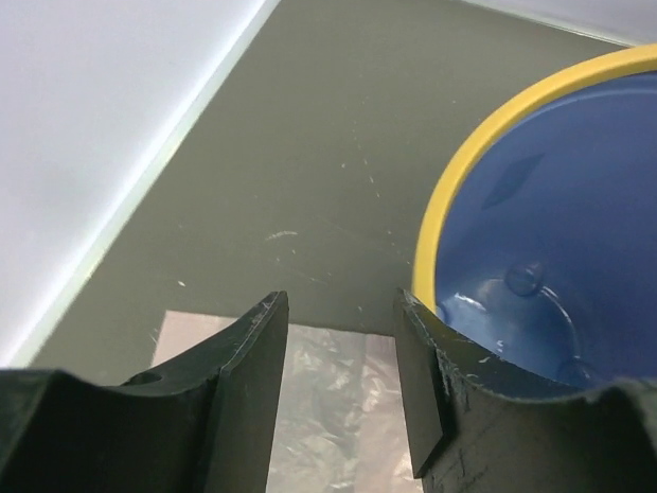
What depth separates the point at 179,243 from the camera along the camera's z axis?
530mm

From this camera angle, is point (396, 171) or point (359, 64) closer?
point (396, 171)

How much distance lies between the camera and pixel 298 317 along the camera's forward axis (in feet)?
1.569

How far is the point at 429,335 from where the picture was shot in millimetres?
100

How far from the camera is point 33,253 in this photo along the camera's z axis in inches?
19.08

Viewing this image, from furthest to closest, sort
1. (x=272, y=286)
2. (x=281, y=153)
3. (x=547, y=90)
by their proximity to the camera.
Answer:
(x=281, y=153), (x=272, y=286), (x=547, y=90)

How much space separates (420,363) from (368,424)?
0.361 m

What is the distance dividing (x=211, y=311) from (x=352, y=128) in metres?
0.296

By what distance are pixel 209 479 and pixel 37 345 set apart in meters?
0.557

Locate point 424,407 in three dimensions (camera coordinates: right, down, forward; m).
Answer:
(0.023, 0.039, 0.099)

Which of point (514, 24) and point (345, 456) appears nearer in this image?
point (345, 456)

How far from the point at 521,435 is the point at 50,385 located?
0.052 metres

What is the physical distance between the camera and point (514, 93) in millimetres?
542

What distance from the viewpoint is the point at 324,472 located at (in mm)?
419

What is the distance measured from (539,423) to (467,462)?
0.091 ft

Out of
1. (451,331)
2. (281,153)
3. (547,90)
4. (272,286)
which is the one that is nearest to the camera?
(451,331)

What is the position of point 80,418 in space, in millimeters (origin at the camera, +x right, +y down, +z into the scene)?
(-25, 17, 41)

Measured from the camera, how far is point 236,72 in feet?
2.016

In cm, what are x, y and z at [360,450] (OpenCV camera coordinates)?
(3.3, 20.9, 42.1)

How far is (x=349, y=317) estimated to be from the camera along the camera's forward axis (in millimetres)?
471

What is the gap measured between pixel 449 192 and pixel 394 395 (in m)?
0.313

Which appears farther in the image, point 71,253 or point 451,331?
point 71,253

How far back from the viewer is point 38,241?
1.592 feet
